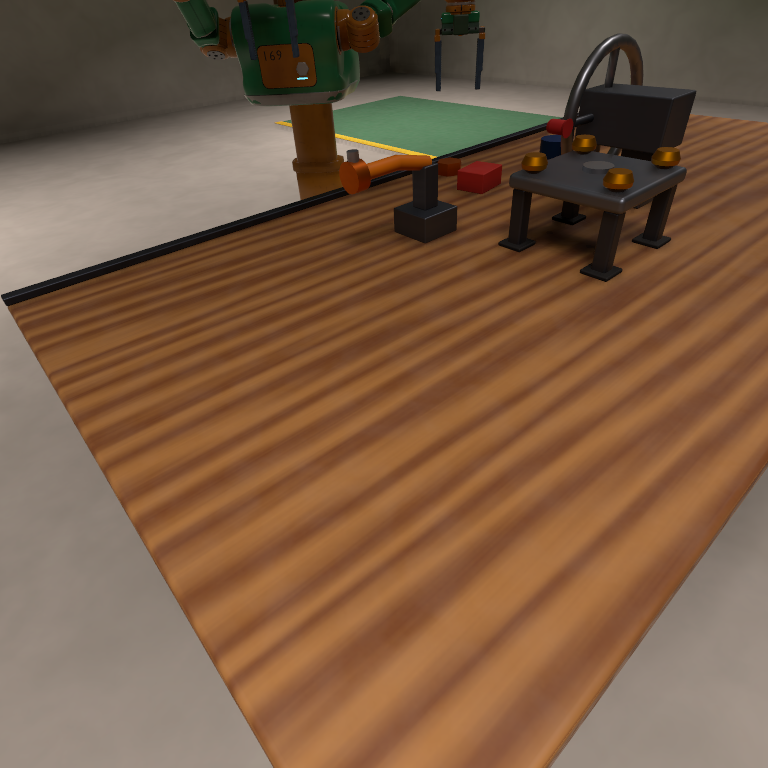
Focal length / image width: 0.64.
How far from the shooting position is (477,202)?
1.130m

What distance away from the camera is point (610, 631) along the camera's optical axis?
1.260 feet

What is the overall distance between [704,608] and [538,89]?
738.8 cm

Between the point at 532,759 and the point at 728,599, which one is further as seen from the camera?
the point at 728,599

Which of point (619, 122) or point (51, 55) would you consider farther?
point (51, 55)

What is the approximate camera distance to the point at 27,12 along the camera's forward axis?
565.5 cm

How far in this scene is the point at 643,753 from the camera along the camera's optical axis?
101.9cm

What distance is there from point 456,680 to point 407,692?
3.6cm

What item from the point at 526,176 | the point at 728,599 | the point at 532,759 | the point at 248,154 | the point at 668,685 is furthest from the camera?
the point at 248,154

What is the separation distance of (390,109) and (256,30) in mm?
5777

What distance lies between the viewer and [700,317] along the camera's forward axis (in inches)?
28.19

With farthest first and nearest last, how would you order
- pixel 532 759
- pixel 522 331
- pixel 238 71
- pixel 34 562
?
pixel 238 71
pixel 34 562
pixel 522 331
pixel 532 759

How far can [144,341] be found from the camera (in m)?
0.746

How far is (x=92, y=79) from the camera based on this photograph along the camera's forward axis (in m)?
6.300

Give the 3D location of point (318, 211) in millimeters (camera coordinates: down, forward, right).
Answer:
(-390, 1140, -148)

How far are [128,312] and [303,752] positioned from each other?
0.704 m

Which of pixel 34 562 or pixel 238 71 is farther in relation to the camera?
pixel 238 71

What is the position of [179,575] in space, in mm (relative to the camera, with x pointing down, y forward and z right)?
(167, 441, -179)

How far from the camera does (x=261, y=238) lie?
1.034 m

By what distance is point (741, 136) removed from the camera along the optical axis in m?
1.435

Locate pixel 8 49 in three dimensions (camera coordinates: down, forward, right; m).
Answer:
(-3.772, 5.686, -4.235)

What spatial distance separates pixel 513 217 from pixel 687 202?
0.446 meters

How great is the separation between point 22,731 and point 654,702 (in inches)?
54.43
